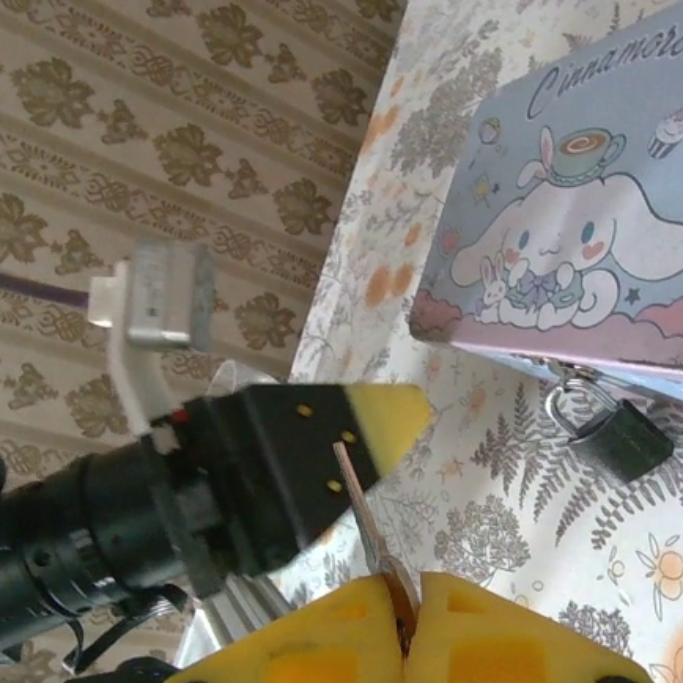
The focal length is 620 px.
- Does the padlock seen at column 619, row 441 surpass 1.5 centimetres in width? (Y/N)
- Y
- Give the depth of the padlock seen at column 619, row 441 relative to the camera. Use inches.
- It's about 9.5 inches away.
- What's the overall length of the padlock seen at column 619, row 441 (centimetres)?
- It's 4.9 centimetres long.
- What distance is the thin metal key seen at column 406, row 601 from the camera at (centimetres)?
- Depth: 8.1 centimetres.
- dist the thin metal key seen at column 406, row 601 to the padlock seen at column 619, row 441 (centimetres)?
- My estimate is 18.4 centimetres.
